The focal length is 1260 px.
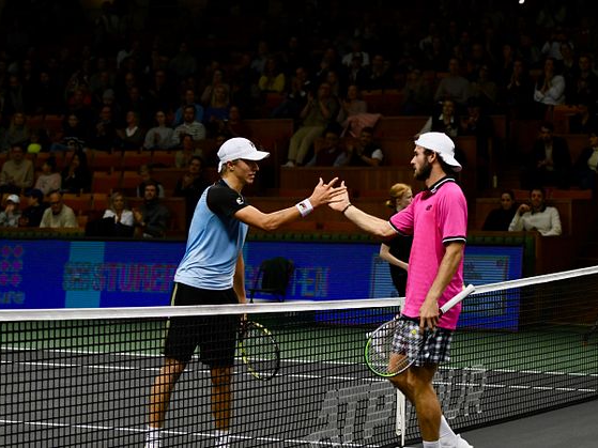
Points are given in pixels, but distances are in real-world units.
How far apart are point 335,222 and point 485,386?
8189 mm

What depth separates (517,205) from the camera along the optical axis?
17865 mm

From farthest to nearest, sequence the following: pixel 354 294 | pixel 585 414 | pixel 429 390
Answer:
pixel 354 294, pixel 585 414, pixel 429 390

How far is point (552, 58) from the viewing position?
21379 millimetres

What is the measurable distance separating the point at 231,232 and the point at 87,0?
25.6 m

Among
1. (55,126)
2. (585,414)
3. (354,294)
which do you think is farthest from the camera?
(55,126)

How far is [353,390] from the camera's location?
927 cm

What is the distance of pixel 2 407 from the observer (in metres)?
10.8

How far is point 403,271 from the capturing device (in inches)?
496

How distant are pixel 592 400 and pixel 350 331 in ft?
7.68

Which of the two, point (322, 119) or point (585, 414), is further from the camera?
point (322, 119)

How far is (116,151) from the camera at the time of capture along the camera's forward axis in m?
22.7

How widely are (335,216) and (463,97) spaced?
3.50 m

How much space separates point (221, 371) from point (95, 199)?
13.7 metres

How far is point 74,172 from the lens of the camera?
21.6 metres

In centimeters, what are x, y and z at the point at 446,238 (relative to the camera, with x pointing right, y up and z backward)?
(82, -8, -699)

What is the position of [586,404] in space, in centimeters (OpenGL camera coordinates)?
(246, -155, -1082)

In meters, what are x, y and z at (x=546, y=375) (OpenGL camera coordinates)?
(2.34, -1.44, -11.97)

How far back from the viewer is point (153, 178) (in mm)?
20537

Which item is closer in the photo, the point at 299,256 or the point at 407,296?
the point at 407,296

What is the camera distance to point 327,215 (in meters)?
18.9

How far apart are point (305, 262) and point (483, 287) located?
8653 millimetres
